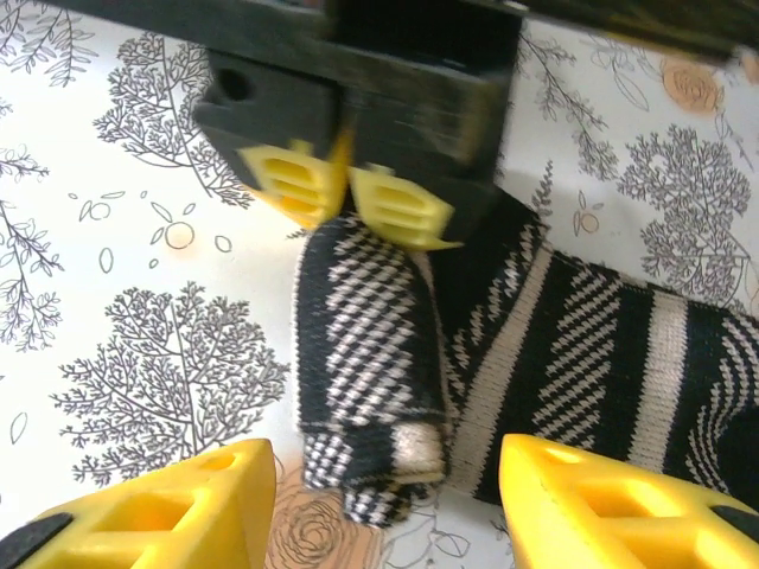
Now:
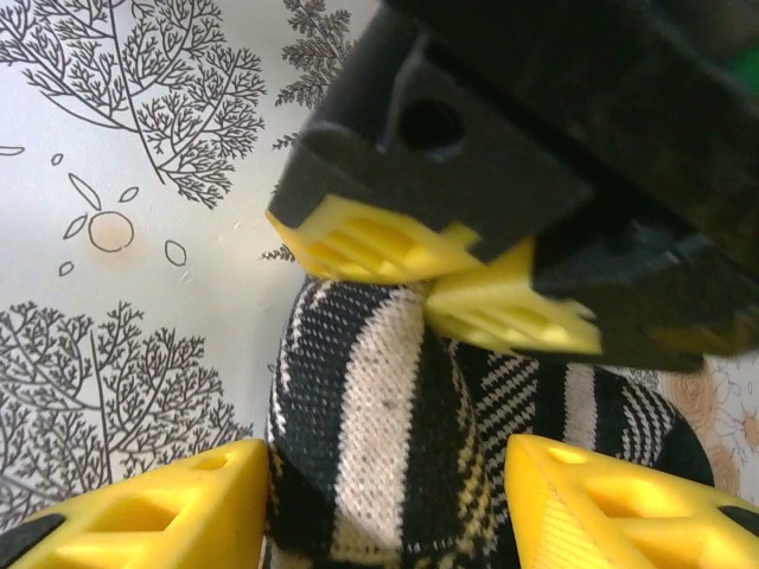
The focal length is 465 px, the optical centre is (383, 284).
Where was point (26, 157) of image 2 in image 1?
[126, 196]
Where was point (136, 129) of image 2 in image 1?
[191, 164]
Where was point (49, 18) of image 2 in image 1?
[133, 107]
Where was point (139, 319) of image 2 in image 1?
[202, 292]
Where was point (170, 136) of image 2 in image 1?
[213, 164]
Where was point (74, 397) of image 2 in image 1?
[164, 347]
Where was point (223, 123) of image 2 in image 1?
hidden
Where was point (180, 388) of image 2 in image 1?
[233, 338]
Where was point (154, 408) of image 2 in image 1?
[216, 353]
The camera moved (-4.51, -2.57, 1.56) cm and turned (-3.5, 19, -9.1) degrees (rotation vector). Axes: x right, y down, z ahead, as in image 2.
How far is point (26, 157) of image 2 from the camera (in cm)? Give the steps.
Match in image 1: (126, 196)
Lens distortion: small
Without the rotation = (126, 196) rotated by (3.5, -19, 9.1) degrees = (-112, 67)
Disparity in x = -112 - 26 = -138 px
Pixels from centre = -112 - 383 = -495 px
Depth = (focal length * move right - pixels from centre * move ahead) / disparity = (465 * (-4.51) - (-495) * 1.56) / (-138) = (-2097.15 - (-772.2)) / (-138) = -1324.95 / (-138) = 9.6 cm
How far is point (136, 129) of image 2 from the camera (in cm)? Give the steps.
Match in image 1: (191, 164)
Lens distortion: small
Without the rotation = (191, 164) rotated by (3.5, -19, 9.1) degrees = (-2, 51)
Disparity in x = -2 - 136 = -138 px
Pixels from centre = -2 - 383 = -385 px
Depth = (focal length * move right - pixels from centre * move ahead) / disparity = (465 * (-4.51) - (-385) * 1.56) / (-138) = (-2097.15 - (-600.6)) / (-138) = -1496.55 / (-138) = 10.8 cm
